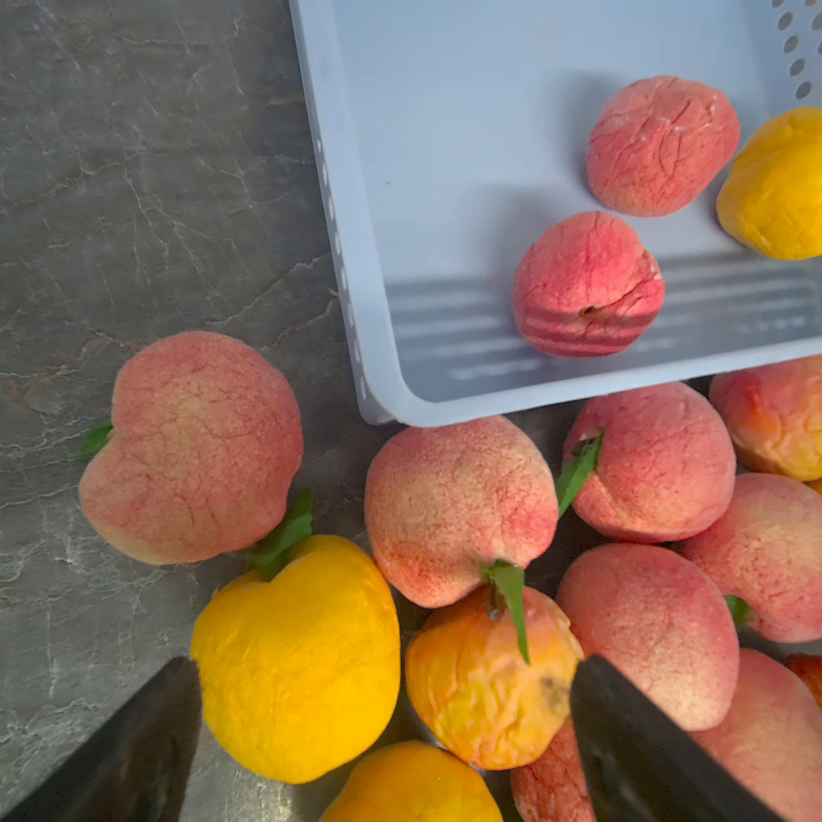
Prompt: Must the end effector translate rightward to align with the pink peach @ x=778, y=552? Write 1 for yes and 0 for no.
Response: 1

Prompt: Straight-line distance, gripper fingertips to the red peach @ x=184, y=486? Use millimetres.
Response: 79 mm

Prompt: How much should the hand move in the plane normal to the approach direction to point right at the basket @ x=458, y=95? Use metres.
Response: right by 0.040 m; up by 0.120 m

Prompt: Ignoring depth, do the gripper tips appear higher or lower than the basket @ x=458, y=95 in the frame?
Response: lower

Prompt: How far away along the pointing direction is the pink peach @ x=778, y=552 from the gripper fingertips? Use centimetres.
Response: 8.5 cm

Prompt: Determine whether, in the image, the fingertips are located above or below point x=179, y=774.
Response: above

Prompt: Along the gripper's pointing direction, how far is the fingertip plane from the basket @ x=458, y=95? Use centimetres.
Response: 22.8 cm

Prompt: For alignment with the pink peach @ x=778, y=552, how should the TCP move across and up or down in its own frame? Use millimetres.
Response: right by 165 mm; down by 47 mm

